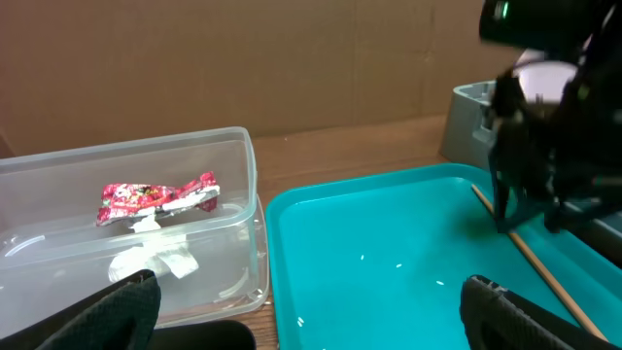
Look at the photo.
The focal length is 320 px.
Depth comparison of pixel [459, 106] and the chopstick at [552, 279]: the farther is pixel [459, 106].
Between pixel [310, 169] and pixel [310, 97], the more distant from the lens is pixel [310, 97].
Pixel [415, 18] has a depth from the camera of fifty-five centimetres.
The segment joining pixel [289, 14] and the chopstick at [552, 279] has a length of fifty centimetres.
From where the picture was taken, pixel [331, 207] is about forty centimetres away.
